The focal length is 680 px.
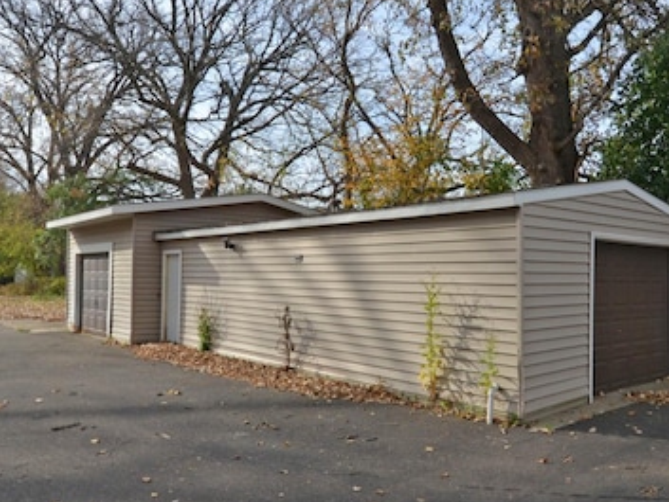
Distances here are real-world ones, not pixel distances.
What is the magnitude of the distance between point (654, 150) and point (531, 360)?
6.98 m

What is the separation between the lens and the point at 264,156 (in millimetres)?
26333

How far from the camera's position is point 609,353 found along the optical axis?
27.7 feet

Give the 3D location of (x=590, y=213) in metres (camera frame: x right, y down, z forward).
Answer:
(3.03, -0.45, 7.96)

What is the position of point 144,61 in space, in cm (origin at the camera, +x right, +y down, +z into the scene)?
(-718, -720, 2566)

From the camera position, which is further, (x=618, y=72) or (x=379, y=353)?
(x=618, y=72)

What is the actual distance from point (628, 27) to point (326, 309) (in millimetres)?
8363

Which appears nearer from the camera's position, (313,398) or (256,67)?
(313,398)

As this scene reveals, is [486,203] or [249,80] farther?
[249,80]

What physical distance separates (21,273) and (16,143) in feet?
22.1

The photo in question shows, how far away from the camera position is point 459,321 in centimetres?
754

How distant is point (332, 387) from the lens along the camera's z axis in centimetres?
879

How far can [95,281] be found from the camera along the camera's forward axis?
15364mm

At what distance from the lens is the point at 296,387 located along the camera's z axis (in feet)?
29.0

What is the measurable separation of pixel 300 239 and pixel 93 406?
3557mm

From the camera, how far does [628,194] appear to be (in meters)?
8.61

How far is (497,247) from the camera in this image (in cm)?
715

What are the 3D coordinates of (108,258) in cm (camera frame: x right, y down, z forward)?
(-477, 15, 1455)

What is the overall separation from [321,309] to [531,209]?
3493 millimetres

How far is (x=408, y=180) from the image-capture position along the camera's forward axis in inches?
763

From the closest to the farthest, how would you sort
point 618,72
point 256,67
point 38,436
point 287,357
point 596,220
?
1. point 38,436
2. point 596,220
3. point 287,357
4. point 618,72
5. point 256,67

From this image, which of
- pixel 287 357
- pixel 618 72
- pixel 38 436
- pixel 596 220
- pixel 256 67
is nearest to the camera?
pixel 38 436

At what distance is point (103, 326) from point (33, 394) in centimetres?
650
